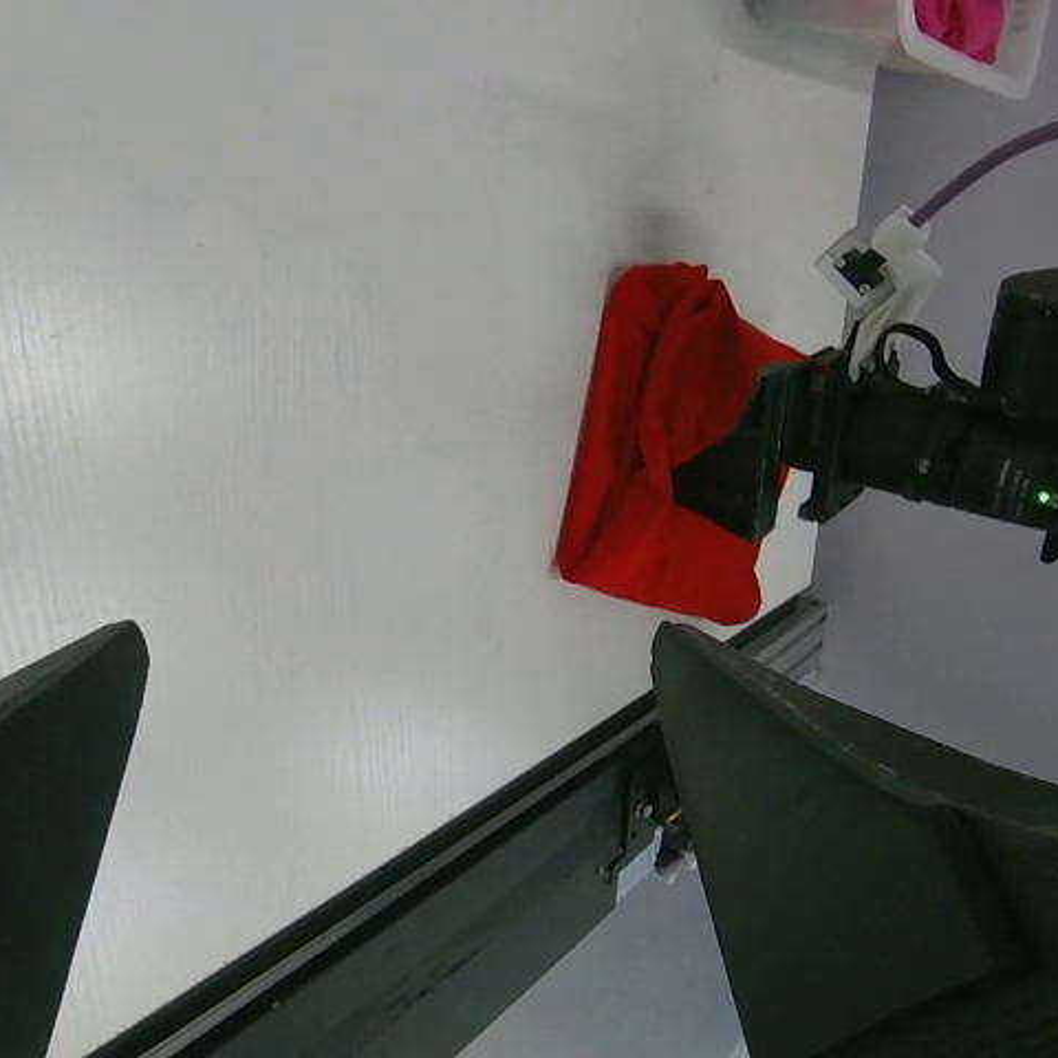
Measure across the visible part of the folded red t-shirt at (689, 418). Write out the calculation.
Physical size ≈ 20.6 cm
Endpoints: (652, 607), (717, 278)
Size in pixels = √((717 − 652)² + (607 − 278)²) = 335 px
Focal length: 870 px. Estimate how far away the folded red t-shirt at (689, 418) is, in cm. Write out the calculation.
Distance = focal length × physical size / size in pixels = 870 × 20.6 / 335 = 53.5 cm
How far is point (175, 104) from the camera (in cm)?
28.4
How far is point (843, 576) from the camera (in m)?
0.885
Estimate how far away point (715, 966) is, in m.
0.853
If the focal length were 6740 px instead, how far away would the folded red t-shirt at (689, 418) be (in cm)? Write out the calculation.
Distance = focal length × physical size / size in pixels = 6740 × 20.6 / 335 = 414.5 cm
